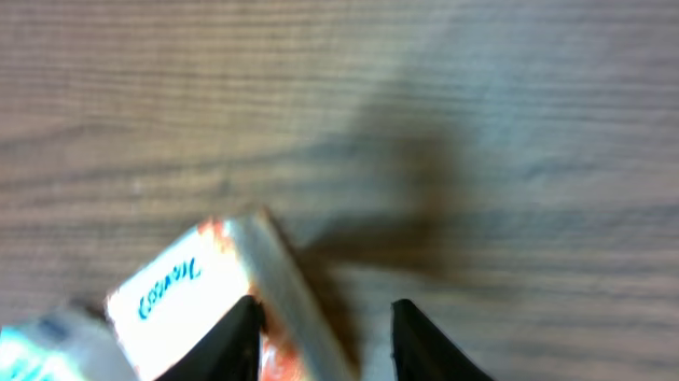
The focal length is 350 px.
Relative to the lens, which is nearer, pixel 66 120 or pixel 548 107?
pixel 548 107

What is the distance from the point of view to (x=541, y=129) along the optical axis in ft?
0.34

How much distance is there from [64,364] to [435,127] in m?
0.15

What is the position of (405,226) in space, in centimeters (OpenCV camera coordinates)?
(2.2, 1.2, 11.5)

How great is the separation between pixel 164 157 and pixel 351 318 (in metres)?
0.09

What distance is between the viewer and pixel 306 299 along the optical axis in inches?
4.73

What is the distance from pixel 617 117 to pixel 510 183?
3.4 cm

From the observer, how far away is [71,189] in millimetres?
143

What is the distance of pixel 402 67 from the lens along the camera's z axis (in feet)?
0.37

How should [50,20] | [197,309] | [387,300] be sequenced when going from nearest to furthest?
1. [197,309]
2. [387,300]
3. [50,20]

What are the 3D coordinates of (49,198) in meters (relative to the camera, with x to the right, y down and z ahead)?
(-0.124, 0.003, 0.146)

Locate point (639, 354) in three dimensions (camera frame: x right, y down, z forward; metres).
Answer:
(0.088, 0.048, 0.103)

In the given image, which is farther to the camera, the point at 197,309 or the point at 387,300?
the point at 387,300

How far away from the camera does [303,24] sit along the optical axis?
11.7 centimetres

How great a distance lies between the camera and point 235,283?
0.10 m

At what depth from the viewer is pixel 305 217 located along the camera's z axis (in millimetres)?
122

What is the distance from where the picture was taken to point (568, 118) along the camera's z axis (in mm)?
103

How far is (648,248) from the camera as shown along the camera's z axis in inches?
3.97

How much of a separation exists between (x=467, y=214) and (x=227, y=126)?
0.09 meters

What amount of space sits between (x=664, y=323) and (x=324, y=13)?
0.14m

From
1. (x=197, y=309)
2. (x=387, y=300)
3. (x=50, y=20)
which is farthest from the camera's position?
(x=50, y=20)

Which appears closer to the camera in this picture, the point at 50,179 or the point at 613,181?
the point at 613,181

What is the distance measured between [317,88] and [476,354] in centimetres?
10.2
